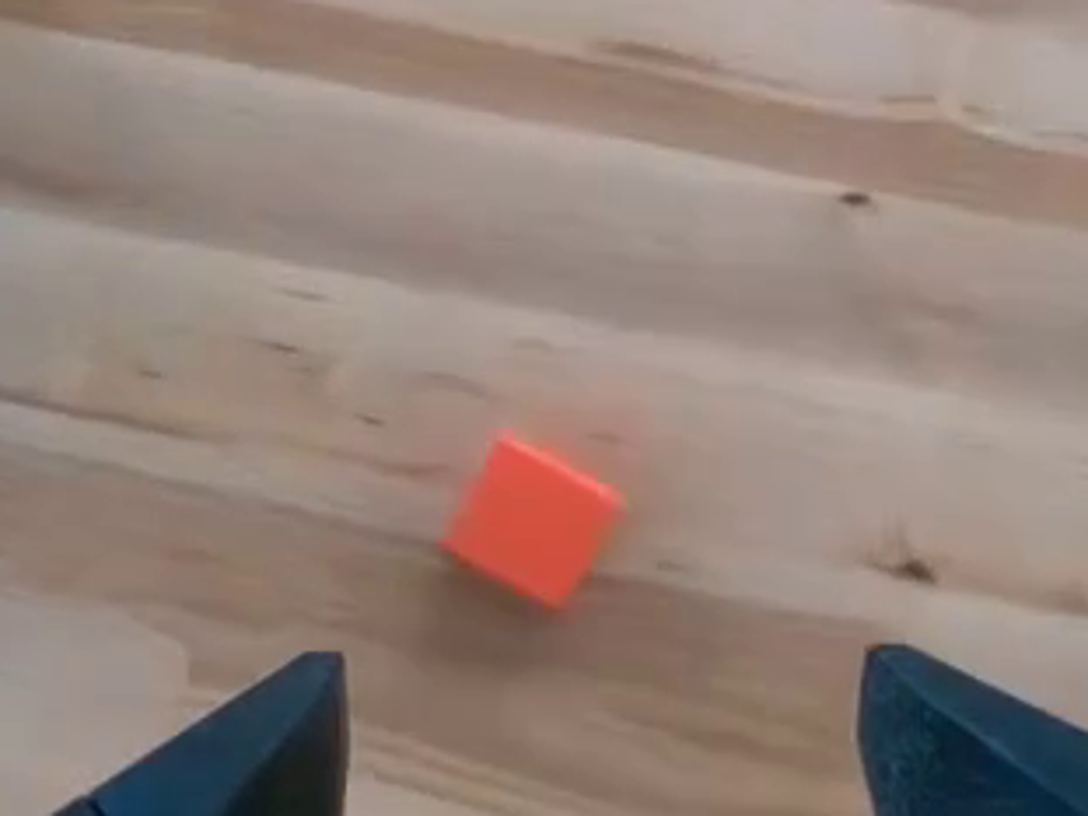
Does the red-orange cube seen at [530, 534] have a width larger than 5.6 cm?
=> nope
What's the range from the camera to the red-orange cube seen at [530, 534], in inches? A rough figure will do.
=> 10 in
